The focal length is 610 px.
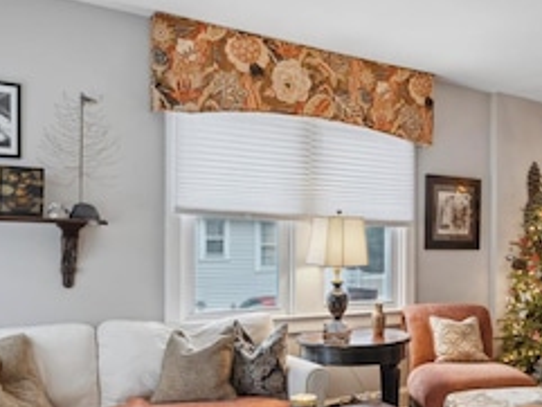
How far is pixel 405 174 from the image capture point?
4.68 m

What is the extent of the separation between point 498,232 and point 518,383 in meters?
1.78

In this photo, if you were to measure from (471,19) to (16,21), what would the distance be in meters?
2.52

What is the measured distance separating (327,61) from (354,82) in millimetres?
245

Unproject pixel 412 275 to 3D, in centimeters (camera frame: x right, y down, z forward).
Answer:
(113, 57, 464)

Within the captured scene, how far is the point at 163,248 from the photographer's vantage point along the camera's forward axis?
390cm

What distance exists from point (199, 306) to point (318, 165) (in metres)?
1.27

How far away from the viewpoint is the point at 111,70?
152 inches

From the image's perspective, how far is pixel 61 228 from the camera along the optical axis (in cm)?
363

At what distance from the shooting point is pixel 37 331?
134 inches

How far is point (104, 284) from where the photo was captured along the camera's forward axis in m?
3.76

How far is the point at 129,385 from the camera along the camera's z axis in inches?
134

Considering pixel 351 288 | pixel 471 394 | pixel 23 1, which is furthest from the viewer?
pixel 351 288

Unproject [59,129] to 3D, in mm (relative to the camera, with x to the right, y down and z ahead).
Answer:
(-1116, -396, 3741)

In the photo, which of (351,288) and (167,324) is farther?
(351,288)

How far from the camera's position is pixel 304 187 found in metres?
4.30

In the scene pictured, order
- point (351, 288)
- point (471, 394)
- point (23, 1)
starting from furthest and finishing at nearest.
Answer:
point (351, 288) → point (23, 1) → point (471, 394)

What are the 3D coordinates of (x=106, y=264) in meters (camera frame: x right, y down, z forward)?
(-0.90, 0.36, 3.77)

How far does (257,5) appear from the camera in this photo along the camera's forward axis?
3618 millimetres

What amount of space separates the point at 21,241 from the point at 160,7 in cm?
152

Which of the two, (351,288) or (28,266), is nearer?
(28,266)

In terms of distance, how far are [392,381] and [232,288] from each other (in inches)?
47.3
